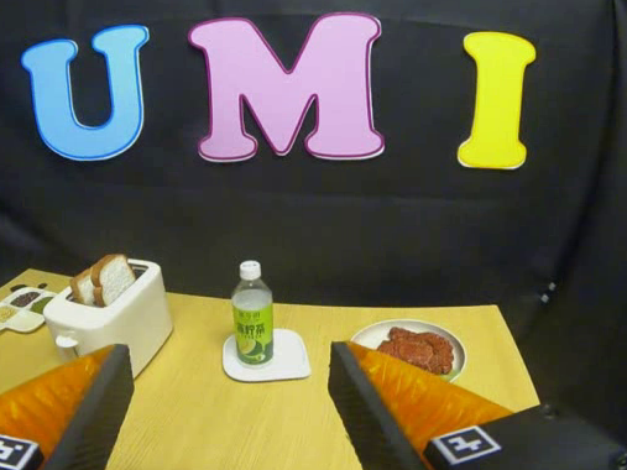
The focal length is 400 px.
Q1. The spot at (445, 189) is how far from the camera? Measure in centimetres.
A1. 80.2 centimetres

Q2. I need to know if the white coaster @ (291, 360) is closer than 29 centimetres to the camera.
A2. no

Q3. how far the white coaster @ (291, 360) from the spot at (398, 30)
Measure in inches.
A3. 27.6 inches

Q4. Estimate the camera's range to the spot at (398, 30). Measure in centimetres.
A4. 66.5 centimetres

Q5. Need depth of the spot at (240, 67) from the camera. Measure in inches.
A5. 27.4 inches

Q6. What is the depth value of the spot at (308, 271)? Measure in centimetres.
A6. 89.2 centimetres

